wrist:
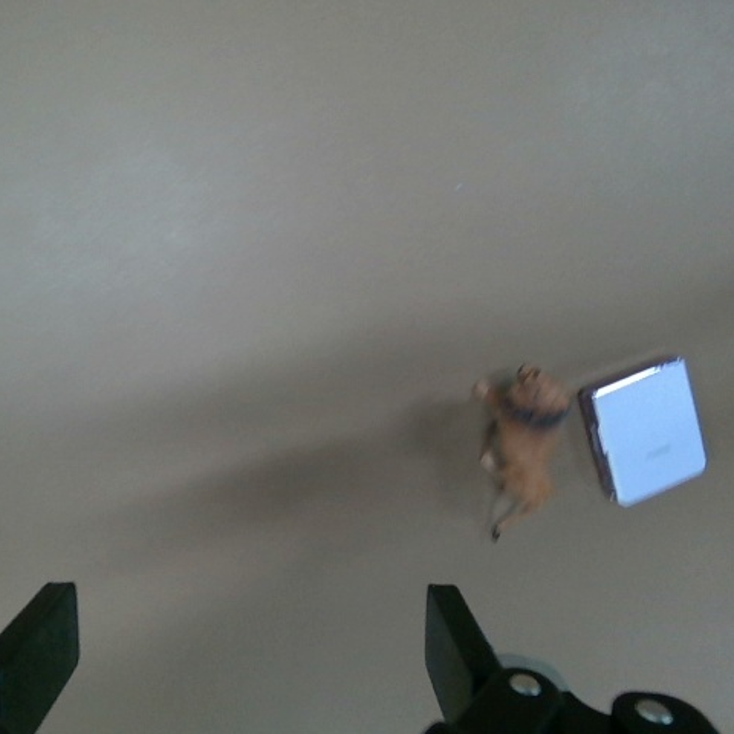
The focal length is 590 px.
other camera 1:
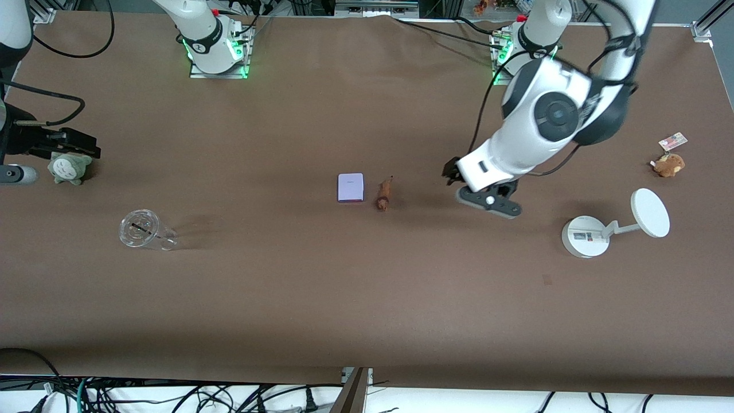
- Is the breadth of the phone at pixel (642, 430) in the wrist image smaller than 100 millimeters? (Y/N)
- Y
